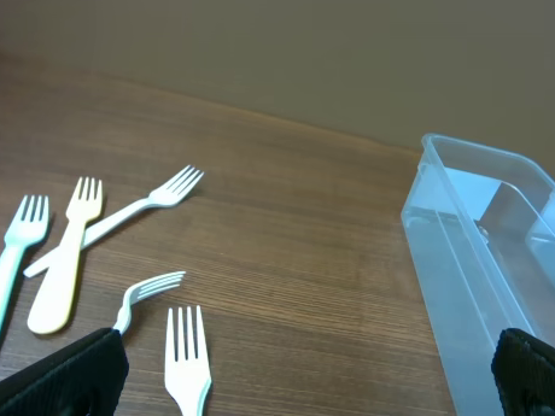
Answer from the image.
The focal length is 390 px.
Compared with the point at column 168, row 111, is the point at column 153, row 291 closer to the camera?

Yes.

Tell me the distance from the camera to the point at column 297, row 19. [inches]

The image puts the point at column 297, row 19 at a depth of 20.7 inches.

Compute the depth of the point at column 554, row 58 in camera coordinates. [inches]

The distance from the camera to the point at column 554, row 58 is 19.9 inches.

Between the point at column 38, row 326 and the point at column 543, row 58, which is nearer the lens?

For the point at column 543, row 58 versus the point at column 38, row 326, closer to the camera is the point at column 38, row 326.

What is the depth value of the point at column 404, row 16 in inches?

In this image, the depth of the point at column 404, row 16 is roughly 19.9 inches.

